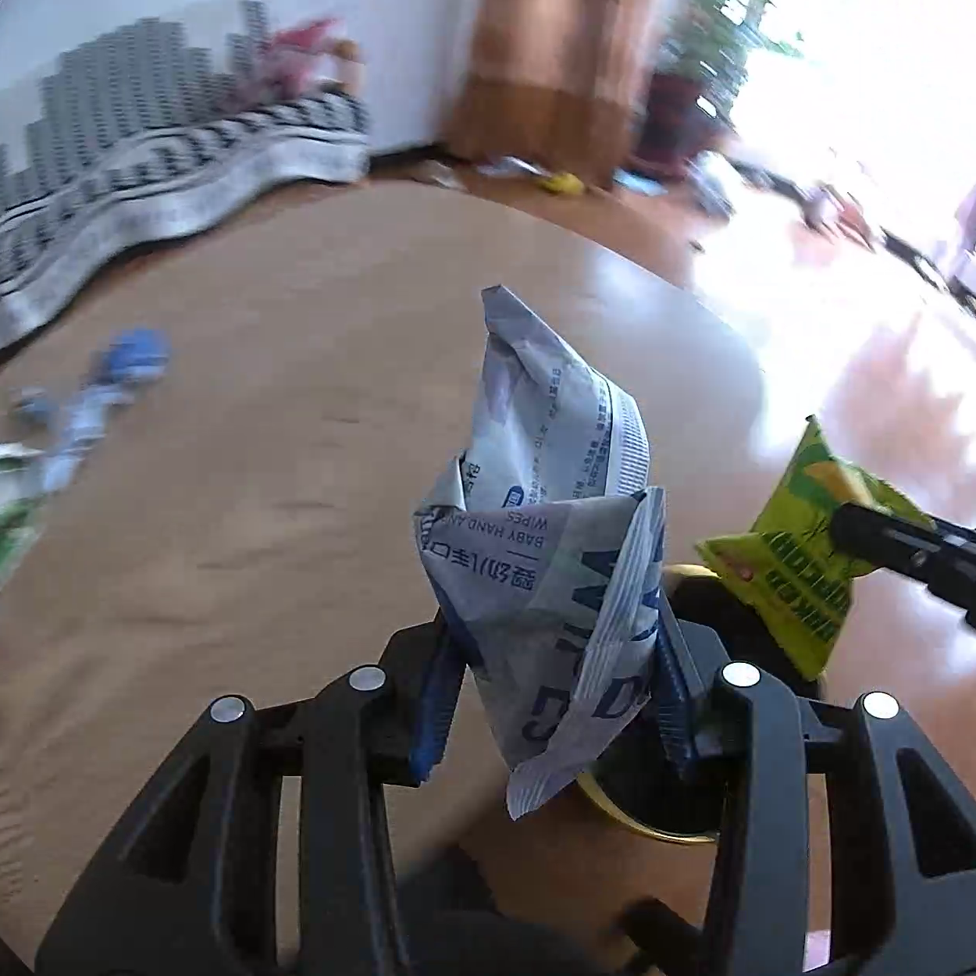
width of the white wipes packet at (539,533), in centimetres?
4.6 centimetres wide.

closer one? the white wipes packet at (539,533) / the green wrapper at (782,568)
The white wipes packet is in front.

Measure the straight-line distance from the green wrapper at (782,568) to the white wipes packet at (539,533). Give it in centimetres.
Somewhere around 13.2 centimetres.

